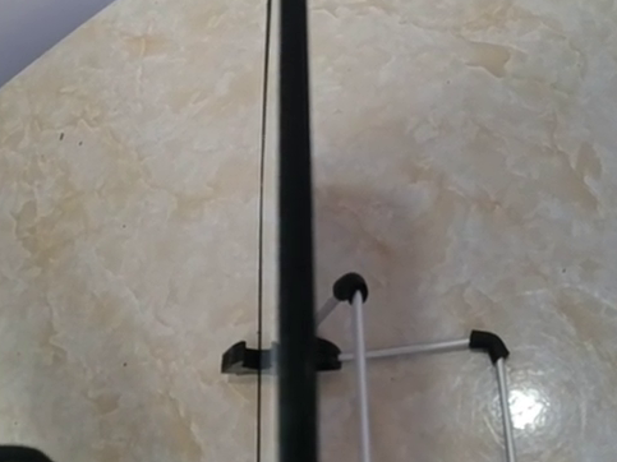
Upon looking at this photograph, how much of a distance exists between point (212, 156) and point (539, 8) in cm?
28.0

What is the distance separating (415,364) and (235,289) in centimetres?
13.6

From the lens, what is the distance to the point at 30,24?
2.158ft

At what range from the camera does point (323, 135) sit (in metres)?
0.482

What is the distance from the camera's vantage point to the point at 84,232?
51.2cm

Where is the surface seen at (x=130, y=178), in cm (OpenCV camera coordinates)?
(-14.6, -4.4, 52.2)

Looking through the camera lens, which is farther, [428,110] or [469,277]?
[428,110]

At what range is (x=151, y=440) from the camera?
41.4 cm

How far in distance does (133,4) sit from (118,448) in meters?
0.437

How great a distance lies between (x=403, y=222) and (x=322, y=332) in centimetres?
9.0

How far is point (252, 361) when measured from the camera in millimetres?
408

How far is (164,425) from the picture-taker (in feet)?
1.365

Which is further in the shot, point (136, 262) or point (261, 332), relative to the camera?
point (136, 262)

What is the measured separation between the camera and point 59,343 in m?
0.471

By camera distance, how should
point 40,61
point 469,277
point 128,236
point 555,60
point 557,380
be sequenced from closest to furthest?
point 557,380, point 469,277, point 555,60, point 128,236, point 40,61

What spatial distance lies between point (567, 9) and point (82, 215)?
0.420 metres

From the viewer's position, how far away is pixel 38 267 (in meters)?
0.511

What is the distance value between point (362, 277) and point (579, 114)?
18.7 cm

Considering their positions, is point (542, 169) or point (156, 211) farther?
point (156, 211)

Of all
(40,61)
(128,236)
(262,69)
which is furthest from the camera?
(40,61)

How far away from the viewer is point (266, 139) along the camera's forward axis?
1.632 feet

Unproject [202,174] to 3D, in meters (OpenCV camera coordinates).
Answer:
(-0.082, -0.044, 0.500)

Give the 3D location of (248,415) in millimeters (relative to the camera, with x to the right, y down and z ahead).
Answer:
(-38, 117, 402)
